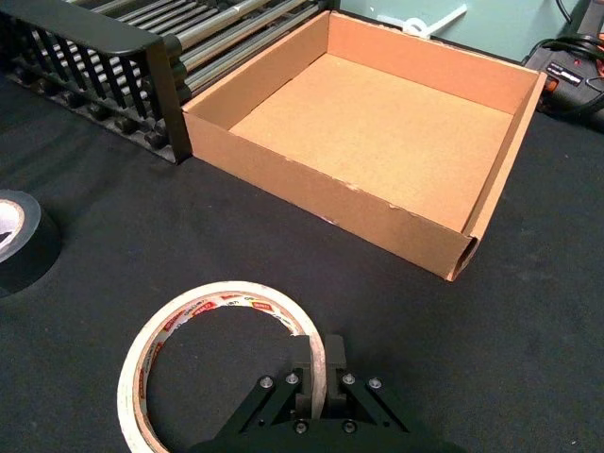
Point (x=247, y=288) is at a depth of 19.3 cm.
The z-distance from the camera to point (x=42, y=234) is 20.3 cm.
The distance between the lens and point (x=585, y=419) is 16.6 cm.
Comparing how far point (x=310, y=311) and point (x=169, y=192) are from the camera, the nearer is point (x=310, y=311).
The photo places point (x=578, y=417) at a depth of 16.7 cm.
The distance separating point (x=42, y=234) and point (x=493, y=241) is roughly 26.3 cm.
